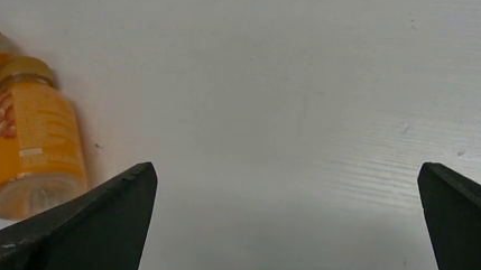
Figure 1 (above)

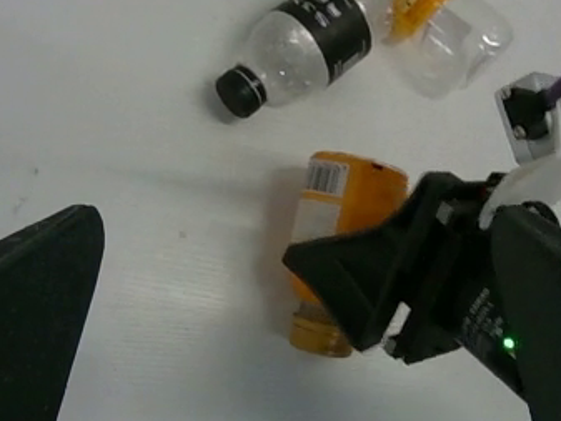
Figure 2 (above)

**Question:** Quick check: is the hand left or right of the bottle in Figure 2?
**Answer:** left

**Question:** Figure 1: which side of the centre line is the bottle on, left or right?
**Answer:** left

